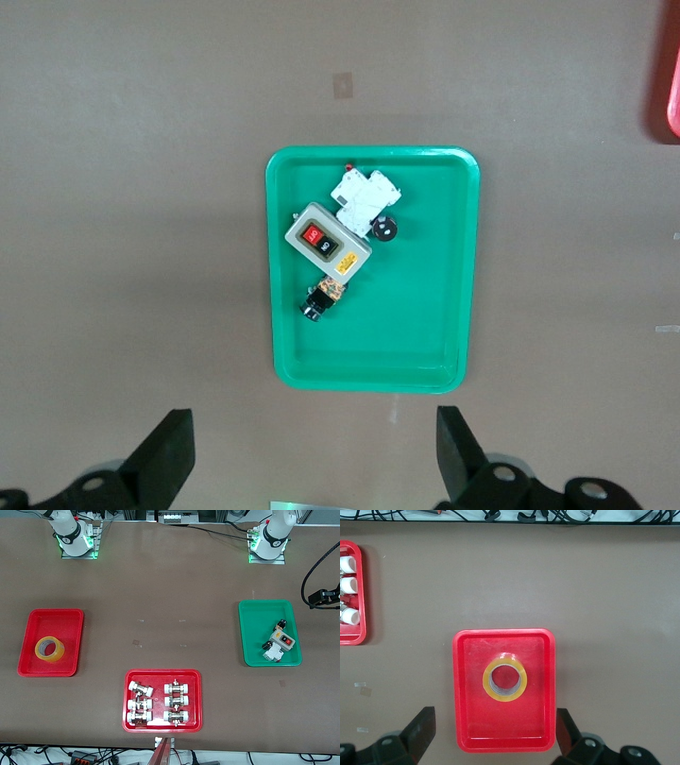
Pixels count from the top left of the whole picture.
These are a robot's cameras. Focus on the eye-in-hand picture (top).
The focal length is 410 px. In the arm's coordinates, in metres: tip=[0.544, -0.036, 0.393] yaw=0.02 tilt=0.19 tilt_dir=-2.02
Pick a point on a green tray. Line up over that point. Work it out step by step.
Green tray: at (373, 361)
Spot straight below the gripper: (360, 234)
Offset right in the image ≈ 0.016 m
Offset up in the image ≈ -0.193 m
Image right, in the arm's axes = (cos(yaw), sin(yaw)) = (cos(0.02), sin(0.02)) = (1.000, 0.020)
Image up, in the arm's axes = (-sin(yaw), cos(yaw)) = (-0.020, 1.000)
Move = offset right · image right + offset up · image up = 0.016 · (1.000, 0.020) + (-0.193) · (-0.020, 1.000) = (0.020, -0.193) m
New position = tip + move = (0.544, -0.036) + (0.020, -0.193) = (0.564, -0.229) m
Distance to move = √(0.020² + (-0.193)²) = 0.194 m
Lined up before the move (within 0.02 m)? 0.194 ≥ 0.02, so no
